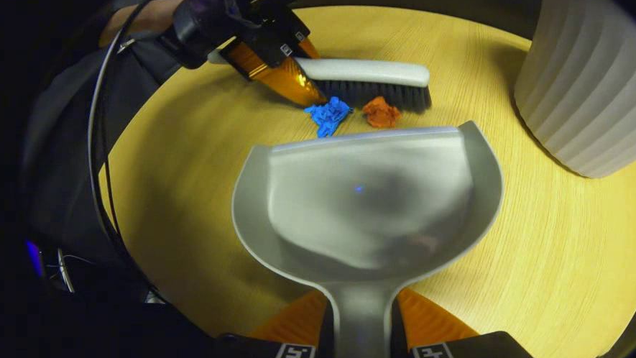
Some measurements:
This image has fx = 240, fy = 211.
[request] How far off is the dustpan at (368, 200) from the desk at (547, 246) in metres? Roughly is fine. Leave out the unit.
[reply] 0.20
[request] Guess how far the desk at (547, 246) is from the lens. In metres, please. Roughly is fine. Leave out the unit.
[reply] 0.13
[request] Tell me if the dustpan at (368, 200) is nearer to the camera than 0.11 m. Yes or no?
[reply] No.
